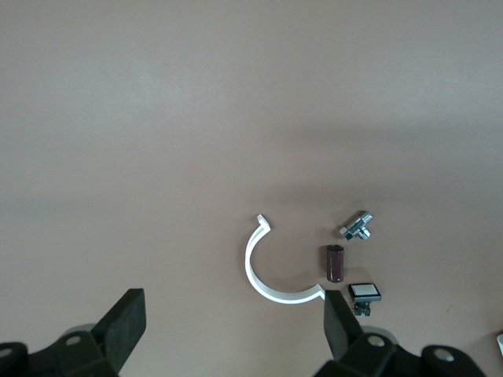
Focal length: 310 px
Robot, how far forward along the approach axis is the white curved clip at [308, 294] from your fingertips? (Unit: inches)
14.8 in
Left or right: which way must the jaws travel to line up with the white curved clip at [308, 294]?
right
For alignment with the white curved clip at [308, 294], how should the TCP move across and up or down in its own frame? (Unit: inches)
4.3 in to the right, 6.2 in down
